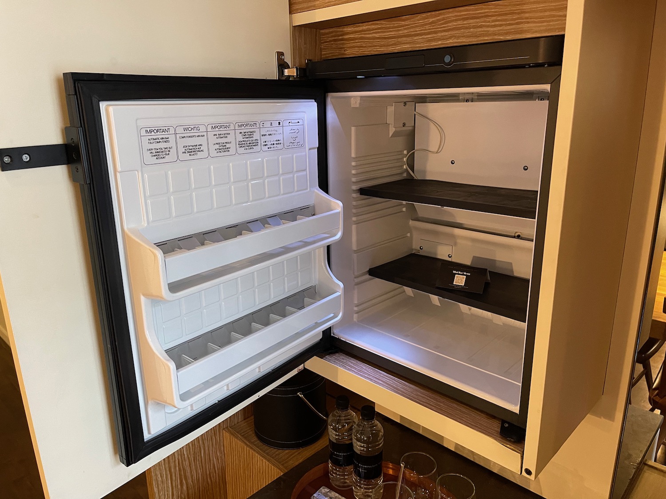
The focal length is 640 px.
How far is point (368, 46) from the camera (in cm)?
100.5
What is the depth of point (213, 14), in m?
0.899
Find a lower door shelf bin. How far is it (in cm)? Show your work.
Position in the image: (250, 343)
Opposite edges: (177, 382), (341, 295)
Span in pixels = sqrt((341 - 177)^2 + (382 - 295)^2) = 186 px
Physical span ≈ 27.3 cm
Depth = focal length * physical span / span in pixels = 640 * 27.3 / 186 = 93.9 cm
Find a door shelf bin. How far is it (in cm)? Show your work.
Position in the image: (229, 251)
Opposite edges: (133, 277), (341, 221)
Span in pixels = sqrt((341 - 133)^2 + (277 - 221)^2) = 215 px
Physical span ≈ 28.3 cm
Depth = focal length * physical span / span in pixels = 640 * 28.3 / 215 = 84.2 cm
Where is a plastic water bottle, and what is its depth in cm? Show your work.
Position in the image: (341, 444)
Opposite edges: (340, 488), (342, 395)
Span in pixels = sqrt((342 - 340)^2 + (488 - 395)^2) = 93 px
Physical span ≈ 17.2 cm
Depth = focal length * physical span / span in pixels = 640 * 17.2 / 93 = 118.4 cm
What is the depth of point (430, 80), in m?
0.906
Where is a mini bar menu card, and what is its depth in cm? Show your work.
Position in the image: (462, 277)
Opposite edges: (439, 275), (489, 280)
Span in pixels = sqrt((489 - 439)^2 + (280 - 275)^2) = 50 px
Physical span ≈ 8.7 cm
Depth = focal length * physical span / span in pixels = 640 * 8.7 / 50 = 111.4 cm
